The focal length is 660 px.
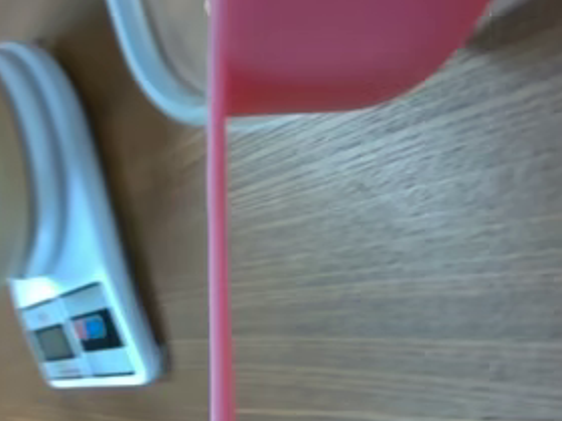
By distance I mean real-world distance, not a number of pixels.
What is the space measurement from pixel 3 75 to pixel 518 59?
27.6cm

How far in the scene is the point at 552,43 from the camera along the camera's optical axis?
0.575 ft

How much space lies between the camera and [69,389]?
0.469 meters

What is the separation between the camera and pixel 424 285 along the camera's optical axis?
216 millimetres

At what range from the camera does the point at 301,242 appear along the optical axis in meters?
0.257

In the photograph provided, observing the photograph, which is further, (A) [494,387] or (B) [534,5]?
(A) [494,387]

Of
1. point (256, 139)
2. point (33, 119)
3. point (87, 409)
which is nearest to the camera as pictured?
point (256, 139)

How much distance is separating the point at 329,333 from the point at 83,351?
0.201 metres

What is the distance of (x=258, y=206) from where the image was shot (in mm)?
272

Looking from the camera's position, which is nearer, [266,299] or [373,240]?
[373,240]

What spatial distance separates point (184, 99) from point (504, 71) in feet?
0.287

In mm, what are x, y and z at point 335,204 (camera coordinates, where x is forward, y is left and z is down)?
(240, -19, -2)

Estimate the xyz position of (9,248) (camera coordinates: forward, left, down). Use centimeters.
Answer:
(33.9, 14.6, 2.0)

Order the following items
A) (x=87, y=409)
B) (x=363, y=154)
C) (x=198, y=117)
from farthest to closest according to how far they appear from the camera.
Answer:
(x=87, y=409), (x=363, y=154), (x=198, y=117)

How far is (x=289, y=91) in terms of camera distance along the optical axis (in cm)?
11.4

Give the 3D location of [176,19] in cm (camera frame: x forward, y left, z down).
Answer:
(19.0, 3.1, -5.5)

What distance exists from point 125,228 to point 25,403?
11.48 inches

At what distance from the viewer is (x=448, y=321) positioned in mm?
212

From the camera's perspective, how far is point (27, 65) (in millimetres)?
359

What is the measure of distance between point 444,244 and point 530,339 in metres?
0.038

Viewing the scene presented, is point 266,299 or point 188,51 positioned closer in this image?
point 188,51

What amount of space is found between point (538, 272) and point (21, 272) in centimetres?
28.9

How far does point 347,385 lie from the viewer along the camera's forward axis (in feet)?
0.821
